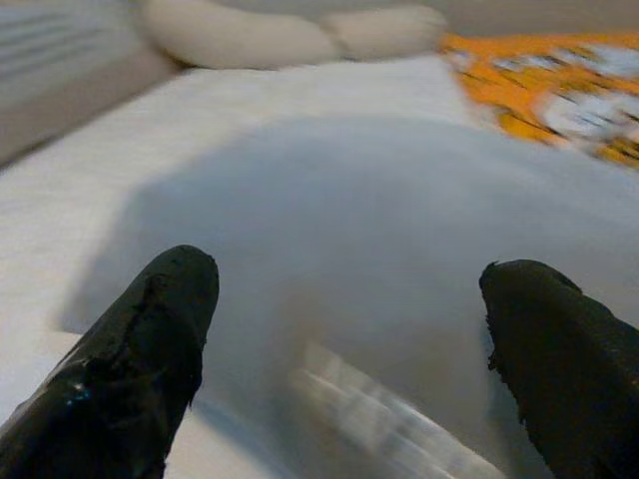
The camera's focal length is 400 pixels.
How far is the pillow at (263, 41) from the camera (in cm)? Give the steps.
Actual span ≈ 46.8 cm
Opposite edges: (147, 25), (337, 52)
Apparent span = √((337 - 147)² + (52 - 25)²) = 192 px
Distance = focal length · actual span / apparent span = 400 · 46.8 / 192 = 97.5 cm
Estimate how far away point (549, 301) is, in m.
0.08
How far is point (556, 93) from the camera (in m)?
0.65
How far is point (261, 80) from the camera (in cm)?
88.4
